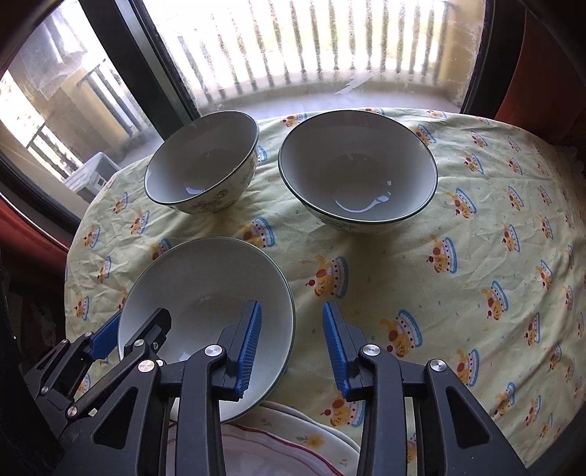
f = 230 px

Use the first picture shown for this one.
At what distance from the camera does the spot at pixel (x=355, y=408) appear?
approximately 14.8 centimetres
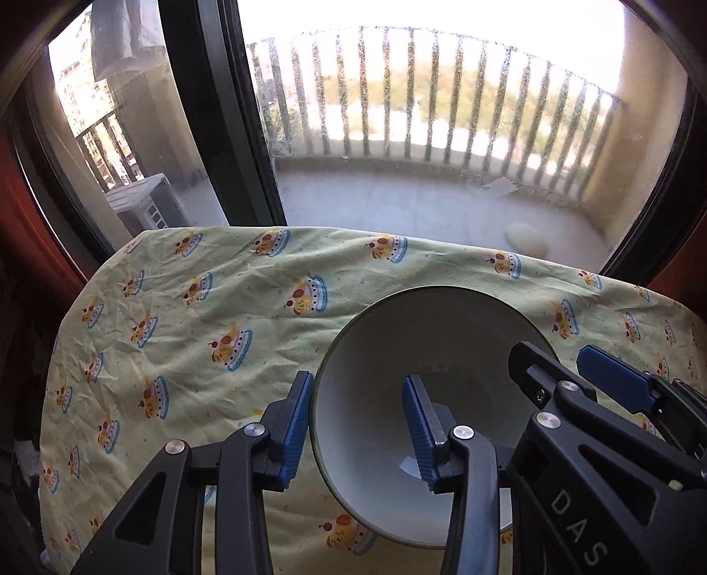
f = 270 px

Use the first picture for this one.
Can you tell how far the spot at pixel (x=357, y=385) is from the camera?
approximately 6.4 centimetres
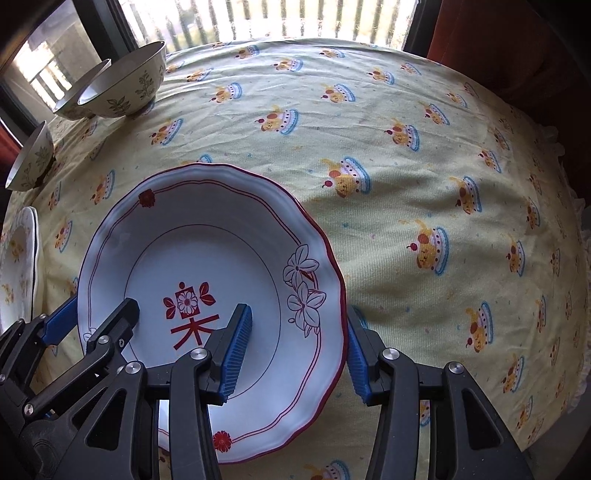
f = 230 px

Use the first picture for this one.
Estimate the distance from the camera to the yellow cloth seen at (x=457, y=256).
approximately 18.2 centimetres
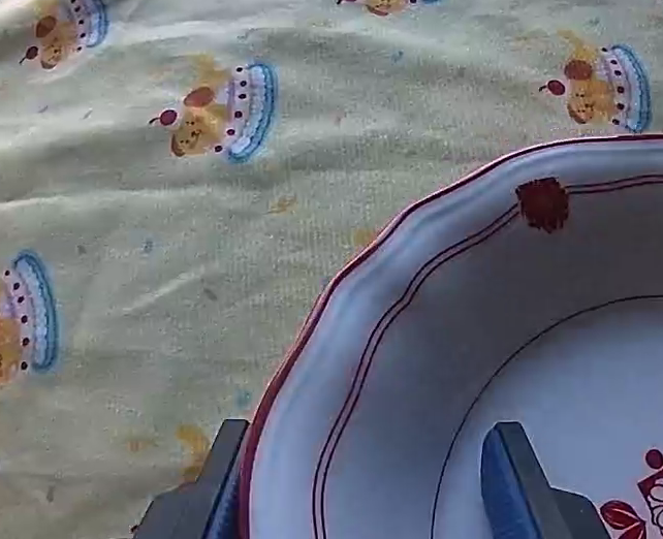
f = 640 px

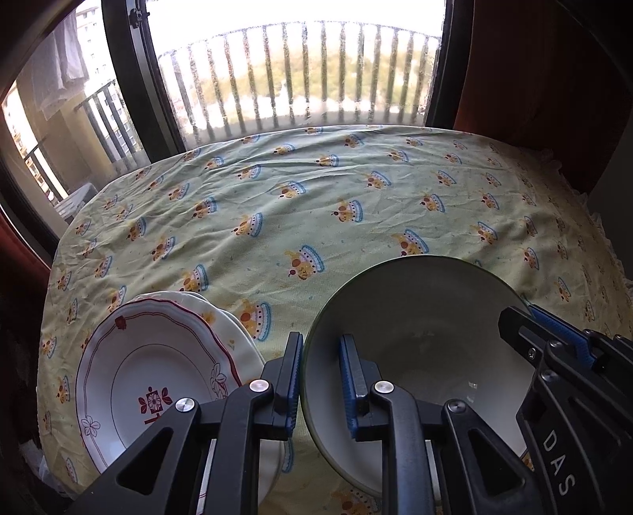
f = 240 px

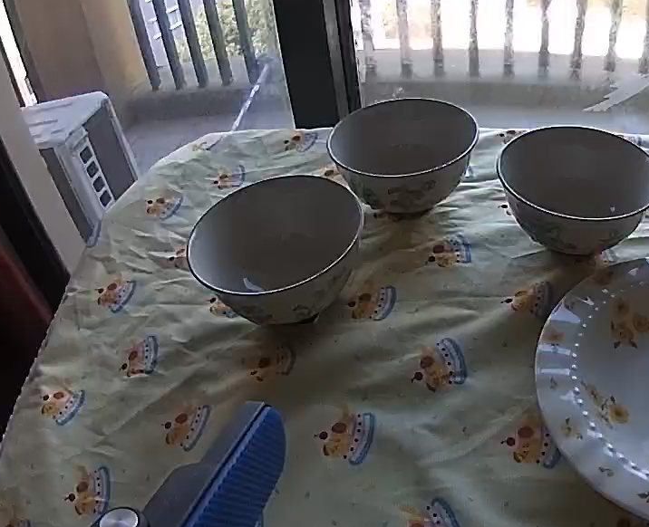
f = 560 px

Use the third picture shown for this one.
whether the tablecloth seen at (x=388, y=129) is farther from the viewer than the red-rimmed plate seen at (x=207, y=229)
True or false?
true
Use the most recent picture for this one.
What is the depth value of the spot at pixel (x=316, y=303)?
approximately 37.2 centimetres
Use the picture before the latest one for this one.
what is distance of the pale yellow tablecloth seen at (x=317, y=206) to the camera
approximately 28.5 centimetres
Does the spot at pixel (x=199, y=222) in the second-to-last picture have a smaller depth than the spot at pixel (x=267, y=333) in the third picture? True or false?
false
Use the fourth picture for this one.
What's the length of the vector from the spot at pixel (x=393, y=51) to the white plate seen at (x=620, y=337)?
approximately 11.0 centimetres
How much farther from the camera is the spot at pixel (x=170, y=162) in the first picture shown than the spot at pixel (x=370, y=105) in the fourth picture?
3.1 centimetres
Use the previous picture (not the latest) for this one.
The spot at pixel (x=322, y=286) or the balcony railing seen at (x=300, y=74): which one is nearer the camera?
the spot at pixel (x=322, y=286)
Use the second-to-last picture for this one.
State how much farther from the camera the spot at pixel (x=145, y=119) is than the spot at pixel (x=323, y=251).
approximately 12.8 centimetres
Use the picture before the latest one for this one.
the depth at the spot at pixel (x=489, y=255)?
approximately 24.3 centimetres
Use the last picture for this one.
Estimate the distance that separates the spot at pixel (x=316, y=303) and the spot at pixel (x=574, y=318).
approximately 16.9 centimetres
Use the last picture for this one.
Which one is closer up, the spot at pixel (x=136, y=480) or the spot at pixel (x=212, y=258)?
the spot at pixel (x=136, y=480)
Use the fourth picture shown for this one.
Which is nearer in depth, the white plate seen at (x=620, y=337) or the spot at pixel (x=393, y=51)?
the white plate seen at (x=620, y=337)
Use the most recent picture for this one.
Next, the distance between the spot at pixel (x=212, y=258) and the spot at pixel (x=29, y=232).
approximately 103.5 centimetres
